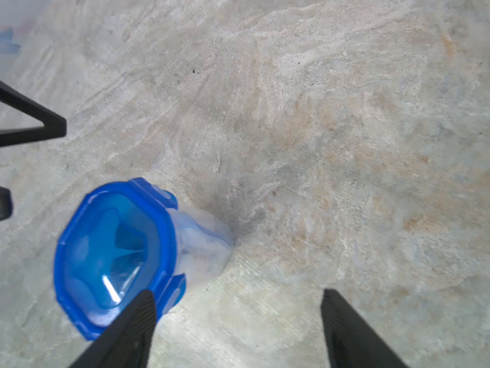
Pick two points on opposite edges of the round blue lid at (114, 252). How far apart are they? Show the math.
Actual size: about 8.4 cm
Edges: (55, 288), (170, 219)
Size in the image = sqrt((170 - 55)^2 + (288 - 219)^2) = 134 px
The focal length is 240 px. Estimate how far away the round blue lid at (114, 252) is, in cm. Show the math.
Distance from the camera = focal length * actual size / size in the image = 240 * 8.4 / 134 = 15.0 cm
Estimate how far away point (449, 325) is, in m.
0.209
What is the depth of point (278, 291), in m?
0.250
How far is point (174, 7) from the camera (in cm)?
38.9
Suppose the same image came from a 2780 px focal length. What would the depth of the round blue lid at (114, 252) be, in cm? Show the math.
Distance from the camera = focal length * actual size / size in the image = 2780 * 8.4 / 134 = 174.3 cm
